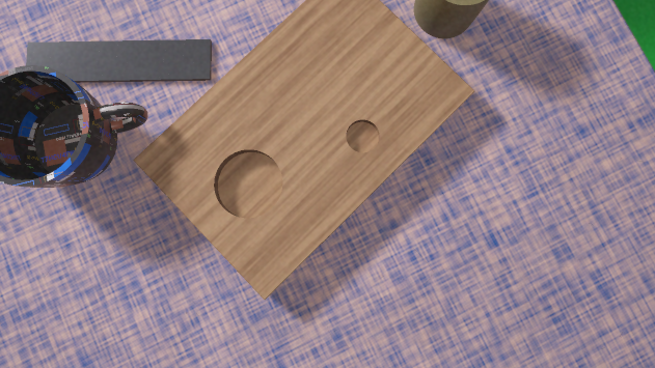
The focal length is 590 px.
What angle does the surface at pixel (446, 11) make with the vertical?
1 degree
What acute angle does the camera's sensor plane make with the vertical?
85 degrees
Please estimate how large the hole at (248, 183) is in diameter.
2.0 in
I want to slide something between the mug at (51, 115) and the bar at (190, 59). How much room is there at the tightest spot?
0.5 in
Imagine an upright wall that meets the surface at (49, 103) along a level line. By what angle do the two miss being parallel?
9 degrees
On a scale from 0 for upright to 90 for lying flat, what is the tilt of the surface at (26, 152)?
9 degrees
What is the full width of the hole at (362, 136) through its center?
1.0 in
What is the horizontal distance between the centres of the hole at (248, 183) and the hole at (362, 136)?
3.5 in
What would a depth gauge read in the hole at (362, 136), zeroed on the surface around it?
0.3 in
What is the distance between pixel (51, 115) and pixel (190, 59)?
4.5 in
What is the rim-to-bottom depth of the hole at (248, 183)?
0.6 in
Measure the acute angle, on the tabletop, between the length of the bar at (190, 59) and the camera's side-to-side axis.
1 degree
